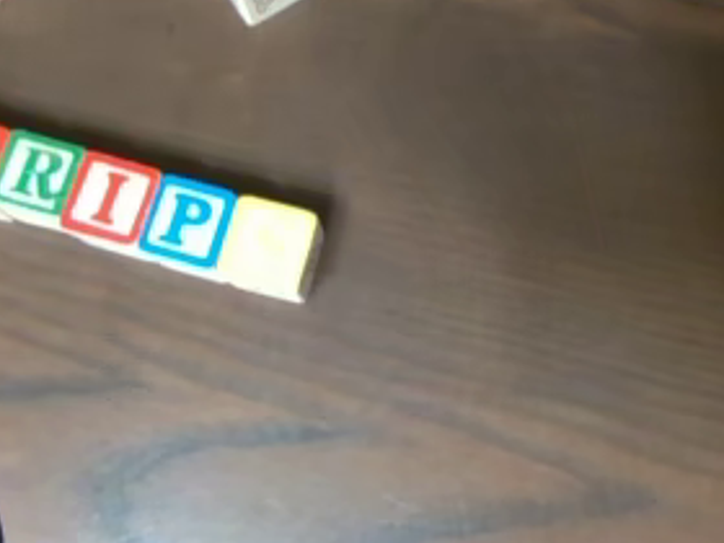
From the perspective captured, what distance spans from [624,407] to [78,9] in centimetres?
27.4

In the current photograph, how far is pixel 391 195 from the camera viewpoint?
33.3 centimetres

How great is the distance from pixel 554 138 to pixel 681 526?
154 mm

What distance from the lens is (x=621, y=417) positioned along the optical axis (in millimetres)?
313

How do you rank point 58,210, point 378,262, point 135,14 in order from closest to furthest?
point 58,210
point 378,262
point 135,14

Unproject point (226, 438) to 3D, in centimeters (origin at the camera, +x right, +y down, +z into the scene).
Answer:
(-5.0, 6.2, 32.0)

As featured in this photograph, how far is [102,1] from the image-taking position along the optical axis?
35.2 cm

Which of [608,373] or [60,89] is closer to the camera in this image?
[608,373]

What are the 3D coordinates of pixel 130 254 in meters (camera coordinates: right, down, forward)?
(-0.090, -0.007, 0.334)

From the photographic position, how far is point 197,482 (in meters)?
0.318

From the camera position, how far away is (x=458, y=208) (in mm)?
330

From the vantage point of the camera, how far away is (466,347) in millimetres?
321

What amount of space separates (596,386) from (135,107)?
0.214m

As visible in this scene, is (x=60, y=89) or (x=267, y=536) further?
(x=60, y=89)

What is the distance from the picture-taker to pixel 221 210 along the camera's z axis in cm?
30.2

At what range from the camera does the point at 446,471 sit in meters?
0.314

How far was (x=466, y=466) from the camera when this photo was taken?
314mm

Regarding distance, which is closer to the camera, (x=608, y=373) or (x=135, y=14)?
(x=608, y=373)

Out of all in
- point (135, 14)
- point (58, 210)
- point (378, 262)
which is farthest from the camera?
point (135, 14)

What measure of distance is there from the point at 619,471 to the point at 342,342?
11.3cm

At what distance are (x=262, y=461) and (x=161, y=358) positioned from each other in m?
0.055

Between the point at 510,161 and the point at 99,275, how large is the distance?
6.62 inches

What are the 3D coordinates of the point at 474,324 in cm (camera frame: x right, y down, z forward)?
(4.3, 2.0, 32.2)
